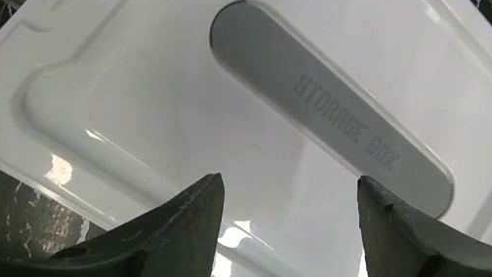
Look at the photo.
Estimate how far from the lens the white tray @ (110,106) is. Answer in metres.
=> 0.163
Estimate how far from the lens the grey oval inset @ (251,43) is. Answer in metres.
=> 0.179
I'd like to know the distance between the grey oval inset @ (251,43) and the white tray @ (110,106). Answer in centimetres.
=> 6.8
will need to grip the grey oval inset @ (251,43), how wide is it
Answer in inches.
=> 1.2
